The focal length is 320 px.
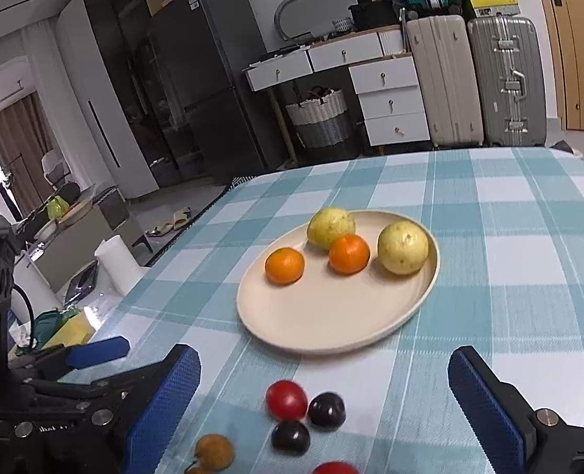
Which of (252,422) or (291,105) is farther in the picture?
(291,105)

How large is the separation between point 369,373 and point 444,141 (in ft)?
5.300

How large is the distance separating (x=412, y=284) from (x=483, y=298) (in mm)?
66

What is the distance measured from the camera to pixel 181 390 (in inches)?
3.64

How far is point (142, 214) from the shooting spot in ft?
8.944

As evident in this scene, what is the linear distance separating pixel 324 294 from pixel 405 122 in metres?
1.540

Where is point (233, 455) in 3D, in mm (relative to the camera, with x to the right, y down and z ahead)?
(-45, 151, 184)

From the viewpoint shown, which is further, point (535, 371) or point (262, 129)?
point (262, 129)

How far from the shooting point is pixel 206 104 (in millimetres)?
2006

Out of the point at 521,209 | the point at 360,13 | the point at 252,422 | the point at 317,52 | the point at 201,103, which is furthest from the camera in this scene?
the point at 201,103

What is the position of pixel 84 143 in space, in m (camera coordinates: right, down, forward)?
(-2.257, -1.044, 2.832)

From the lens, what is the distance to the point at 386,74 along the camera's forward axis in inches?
57.02

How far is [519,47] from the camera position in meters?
1.006

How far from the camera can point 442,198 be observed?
382 mm

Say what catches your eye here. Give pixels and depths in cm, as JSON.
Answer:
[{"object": "table", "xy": [545, 268], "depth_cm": 22.5}, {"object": "cream plate", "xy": [336, 320], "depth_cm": 27.0}]

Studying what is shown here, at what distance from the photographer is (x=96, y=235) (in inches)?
44.45

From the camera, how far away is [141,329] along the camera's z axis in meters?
0.372

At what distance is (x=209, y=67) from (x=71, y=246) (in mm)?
1401
